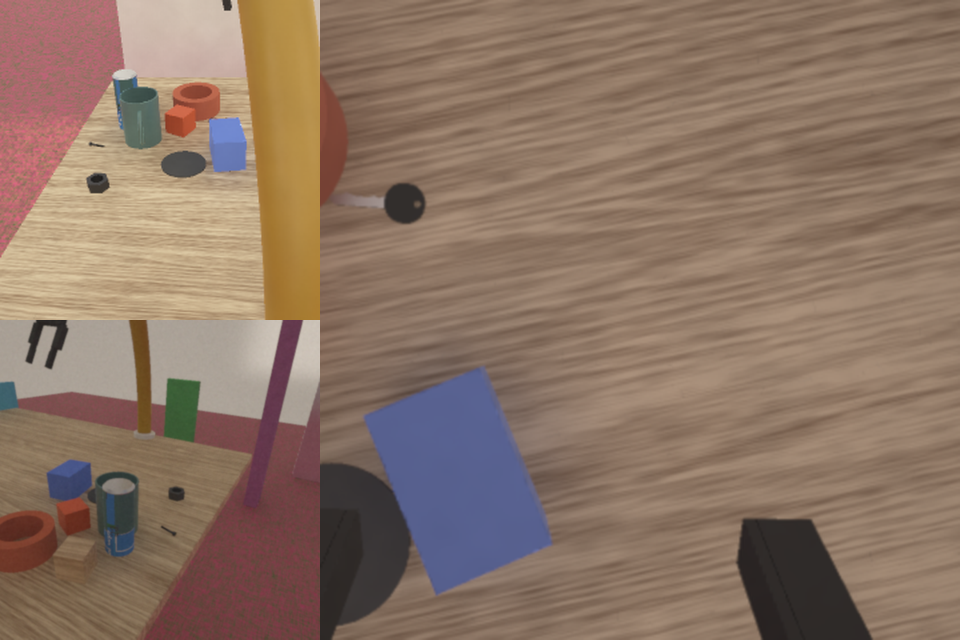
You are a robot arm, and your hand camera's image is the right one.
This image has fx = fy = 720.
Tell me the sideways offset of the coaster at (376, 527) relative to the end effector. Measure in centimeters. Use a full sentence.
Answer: Measured sideways from the fingers, the position of the coaster at (376, 527) is 10.1 cm left.
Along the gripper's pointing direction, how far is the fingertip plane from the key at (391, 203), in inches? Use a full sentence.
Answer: Measured along the approach axis, the fingertips are short of the key at (391, 203) by 12.2 in.
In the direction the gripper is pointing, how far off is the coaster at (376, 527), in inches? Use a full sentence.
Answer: The axial distance from the jaws to the coaster at (376, 527) is 9.0 in.
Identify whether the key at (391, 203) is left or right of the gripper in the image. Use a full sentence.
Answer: The side of the gripper that the key at (391, 203) is on is the left.
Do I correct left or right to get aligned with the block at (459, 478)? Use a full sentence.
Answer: Measured against the claw, the block at (459, 478) lies left.
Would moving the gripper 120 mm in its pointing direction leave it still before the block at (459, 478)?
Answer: yes
